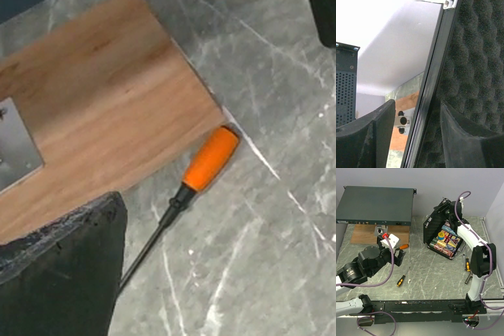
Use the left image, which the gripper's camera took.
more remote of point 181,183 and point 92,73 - point 92,73
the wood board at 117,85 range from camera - 599 millimetres
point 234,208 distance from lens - 511 millimetres
